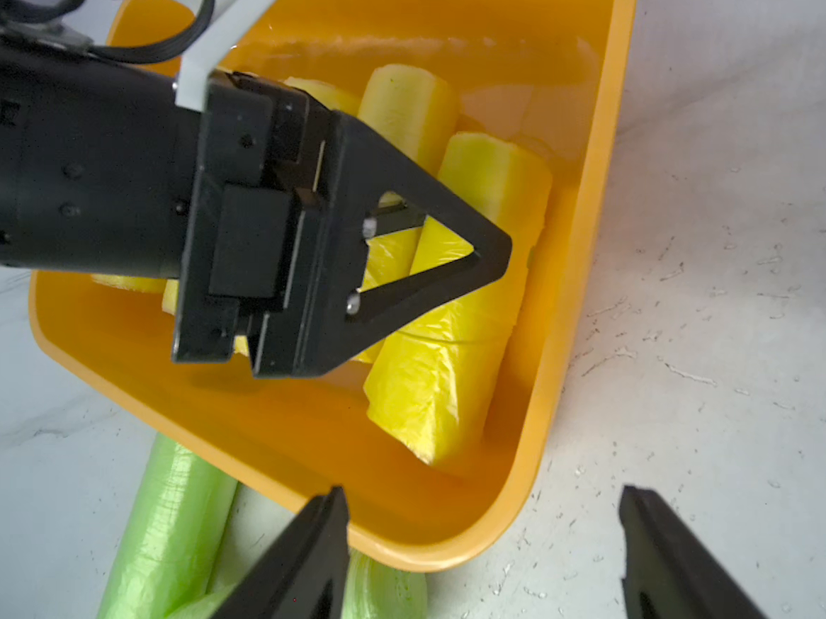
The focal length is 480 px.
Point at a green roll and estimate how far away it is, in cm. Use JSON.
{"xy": [176, 523], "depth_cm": 25.8}
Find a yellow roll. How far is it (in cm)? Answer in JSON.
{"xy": [431, 378], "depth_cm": 19.7}
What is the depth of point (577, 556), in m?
0.208
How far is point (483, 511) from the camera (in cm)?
17.2
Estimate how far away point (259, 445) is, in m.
0.217
